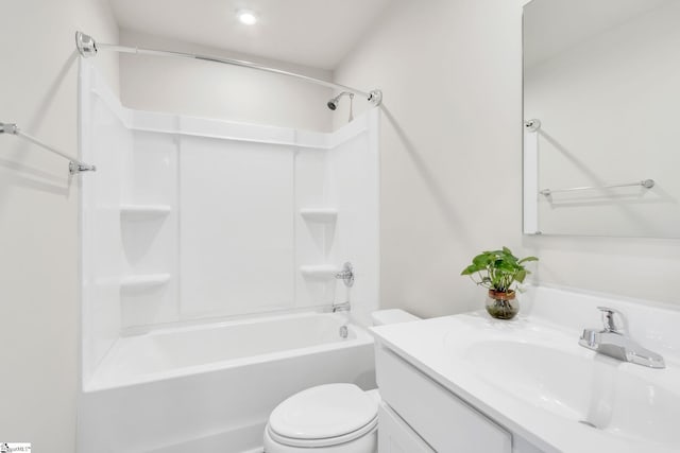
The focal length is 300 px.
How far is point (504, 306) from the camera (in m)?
0.99
